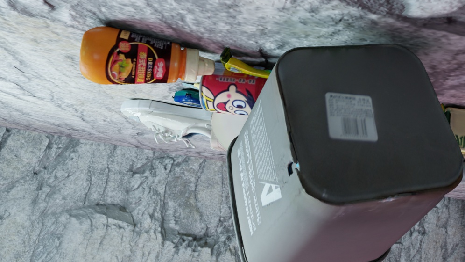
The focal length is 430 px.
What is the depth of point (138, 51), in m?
0.474
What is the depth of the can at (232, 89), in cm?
56.1
